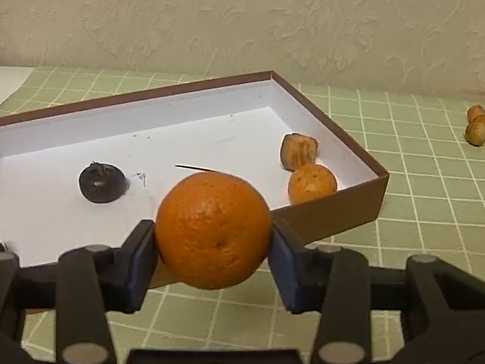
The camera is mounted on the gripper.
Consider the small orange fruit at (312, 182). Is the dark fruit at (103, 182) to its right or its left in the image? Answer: left
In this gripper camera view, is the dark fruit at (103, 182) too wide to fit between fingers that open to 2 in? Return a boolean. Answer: False
